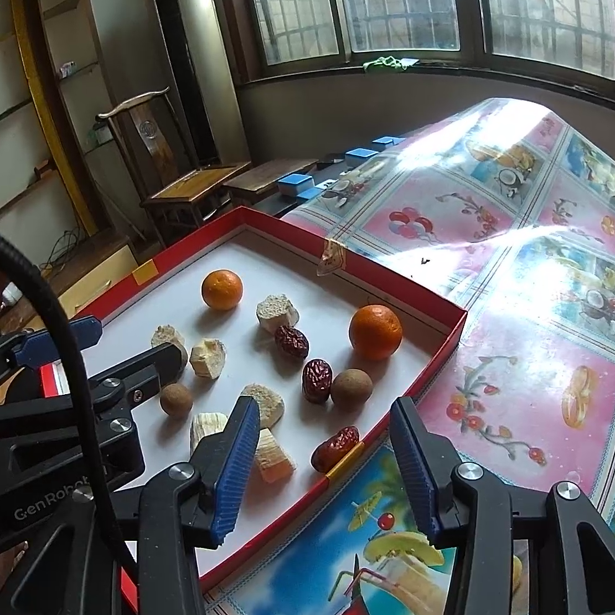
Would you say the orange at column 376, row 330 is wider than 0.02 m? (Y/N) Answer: Y
